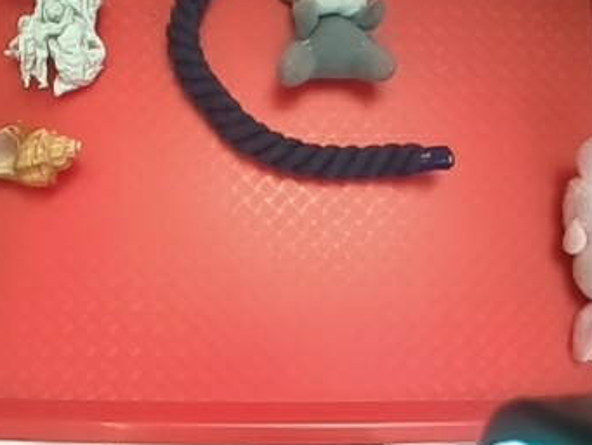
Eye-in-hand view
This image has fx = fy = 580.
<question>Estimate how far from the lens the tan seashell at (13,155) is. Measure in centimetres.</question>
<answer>That's 28.1 cm.</answer>
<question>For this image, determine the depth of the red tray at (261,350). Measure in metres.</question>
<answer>It's roughly 0.294 m from the lens.</answer>
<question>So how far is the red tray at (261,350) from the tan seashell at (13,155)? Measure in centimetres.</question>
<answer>roughly 16.0 cm</answer>
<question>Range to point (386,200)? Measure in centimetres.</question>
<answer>Estimated at 31.1 cm.</answer>
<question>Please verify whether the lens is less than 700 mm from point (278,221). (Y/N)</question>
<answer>Y</answer>
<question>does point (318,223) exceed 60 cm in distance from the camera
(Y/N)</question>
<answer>N</answer>
